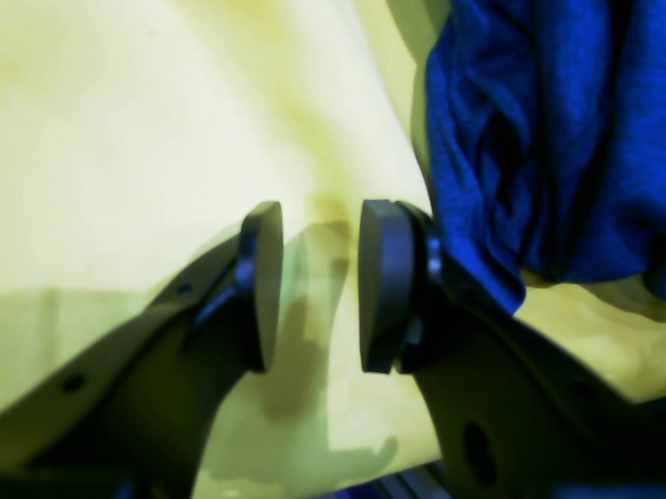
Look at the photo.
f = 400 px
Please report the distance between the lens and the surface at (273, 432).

0.139 m

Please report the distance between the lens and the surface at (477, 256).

0.148 m

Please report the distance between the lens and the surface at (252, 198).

0.130 m

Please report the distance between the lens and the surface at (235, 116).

0.126 m

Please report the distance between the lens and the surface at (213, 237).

0.127 m

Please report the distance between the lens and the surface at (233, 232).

0.129 m

